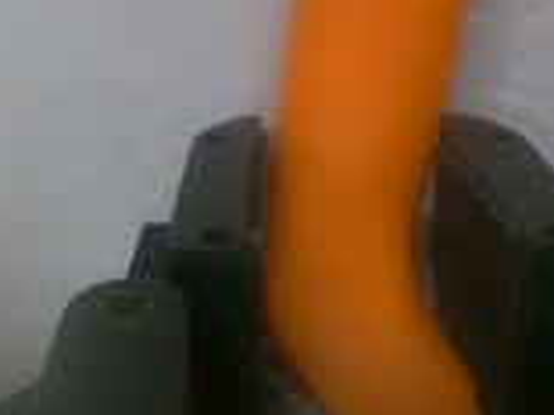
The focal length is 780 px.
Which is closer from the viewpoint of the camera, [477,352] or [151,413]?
[151,413]

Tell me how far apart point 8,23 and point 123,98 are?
2.4cm

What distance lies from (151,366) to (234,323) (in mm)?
13

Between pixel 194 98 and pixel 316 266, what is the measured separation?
4.1 cm

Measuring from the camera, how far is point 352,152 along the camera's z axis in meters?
0.087

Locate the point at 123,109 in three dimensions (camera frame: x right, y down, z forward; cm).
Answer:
(-2.3, -1.5, 11.6)

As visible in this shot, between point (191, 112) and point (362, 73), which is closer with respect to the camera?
point (362, 73)

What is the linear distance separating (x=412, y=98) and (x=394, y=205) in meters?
0.013

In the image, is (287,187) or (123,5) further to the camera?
(123,5)

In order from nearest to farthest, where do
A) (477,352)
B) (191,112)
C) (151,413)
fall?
(151,413) → (477,352) → (191,112)

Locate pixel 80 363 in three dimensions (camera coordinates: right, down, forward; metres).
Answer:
(-0.015, 0.012, 0.062)

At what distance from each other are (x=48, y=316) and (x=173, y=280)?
0.043 m

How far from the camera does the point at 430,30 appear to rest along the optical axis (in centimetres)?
9.0

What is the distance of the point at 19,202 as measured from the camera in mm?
114

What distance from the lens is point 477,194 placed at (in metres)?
0.079

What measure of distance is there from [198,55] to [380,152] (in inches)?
1.65

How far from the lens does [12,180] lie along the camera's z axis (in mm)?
115

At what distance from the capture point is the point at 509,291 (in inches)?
2.85

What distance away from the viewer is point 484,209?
7.8 centimetres

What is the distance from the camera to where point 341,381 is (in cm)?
8.3

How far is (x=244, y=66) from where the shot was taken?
0.117m

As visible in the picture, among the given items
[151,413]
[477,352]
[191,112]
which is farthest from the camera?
[191,112]

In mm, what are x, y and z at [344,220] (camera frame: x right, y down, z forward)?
(8, 1, 87)
